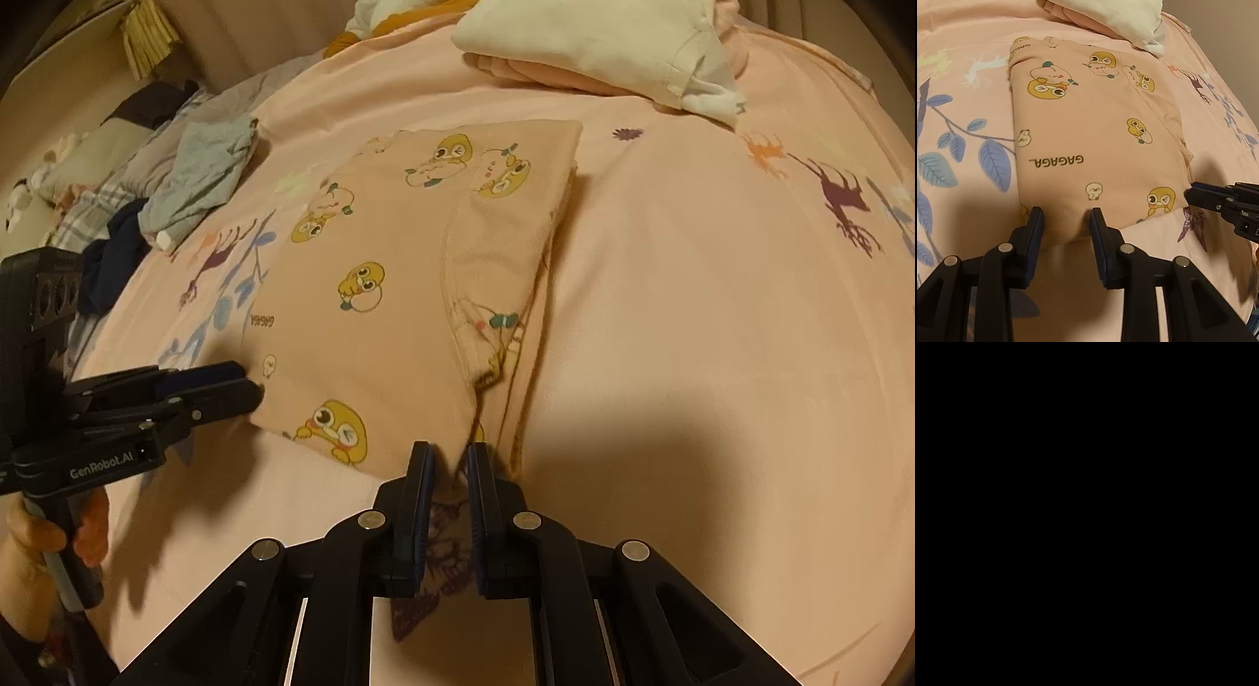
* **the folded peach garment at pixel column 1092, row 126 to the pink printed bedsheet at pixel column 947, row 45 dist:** 274 millimeters
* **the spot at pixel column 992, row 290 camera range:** 50 millimeters
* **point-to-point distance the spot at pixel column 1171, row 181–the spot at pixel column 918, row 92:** 284 millimeters
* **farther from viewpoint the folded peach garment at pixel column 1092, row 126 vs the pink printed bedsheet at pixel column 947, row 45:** The pink printed bedsheet
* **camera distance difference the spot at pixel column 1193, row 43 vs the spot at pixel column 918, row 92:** 353 millimeters
